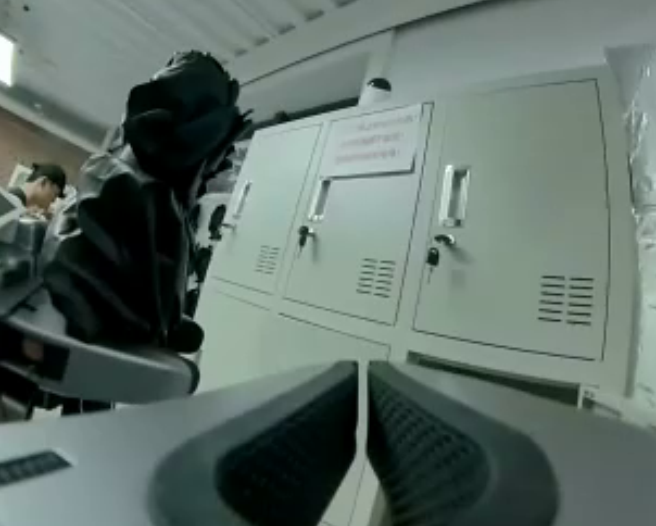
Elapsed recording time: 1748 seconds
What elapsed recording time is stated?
The stated elapsed recording time is 1748 seconds.
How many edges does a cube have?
A cube has twelve edges.
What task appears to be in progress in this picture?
The gripper appears to be facing a set of closed lockers, possibly in order to open one, although the exact task is not clear.
What distance separates pixel column 576, row 114 from the camera? Tell me briefly.
Pixel column 576, row 114 sits about 37.1 cm away.
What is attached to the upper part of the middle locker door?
It is a pale sign bearing lines of reddish text.
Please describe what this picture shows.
The picture, taken from just behind a pair of dark gripper fingers, shows a room with pale metal lockers, dark material piled on the left, and a person wearing a dark cap in the background.
What distance separates the point at column 148, row 211 from the camera? Tell me briefly.
Estimated at 16.7 cm.
